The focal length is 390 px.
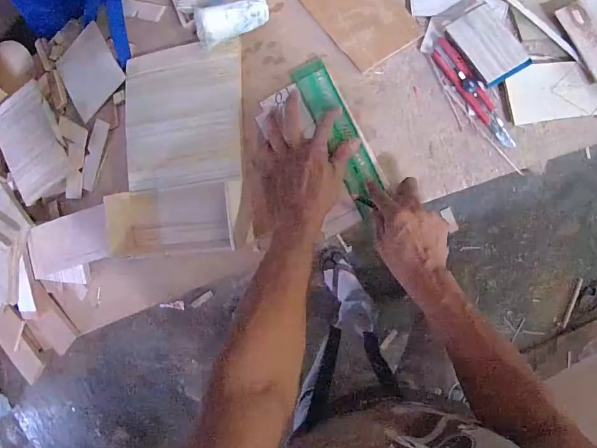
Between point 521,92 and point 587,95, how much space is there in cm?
11.8

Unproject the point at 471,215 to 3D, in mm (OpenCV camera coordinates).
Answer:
(592, -35, 1262)

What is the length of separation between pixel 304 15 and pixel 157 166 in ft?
0.988

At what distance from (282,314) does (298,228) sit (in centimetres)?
11.3

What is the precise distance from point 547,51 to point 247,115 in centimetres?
45.1

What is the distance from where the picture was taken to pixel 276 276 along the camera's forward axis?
397 millimetres

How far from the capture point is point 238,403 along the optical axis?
29.4 cm

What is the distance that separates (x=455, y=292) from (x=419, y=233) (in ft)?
0.269

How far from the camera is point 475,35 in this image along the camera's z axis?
448 mm

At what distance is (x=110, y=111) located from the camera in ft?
1.847

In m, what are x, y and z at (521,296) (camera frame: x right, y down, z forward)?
(0.807, 0.261, 1.256)

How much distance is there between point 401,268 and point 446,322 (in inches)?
3.30

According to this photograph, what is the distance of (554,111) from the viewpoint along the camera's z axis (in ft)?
1.542

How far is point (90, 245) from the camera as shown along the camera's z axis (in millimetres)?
570

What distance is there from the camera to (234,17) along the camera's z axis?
0.472 metres

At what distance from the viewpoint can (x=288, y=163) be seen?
0.491 metres

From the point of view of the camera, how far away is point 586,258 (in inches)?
47.83

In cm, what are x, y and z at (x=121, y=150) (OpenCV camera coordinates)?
(-28.2, -11.6, 56.7)
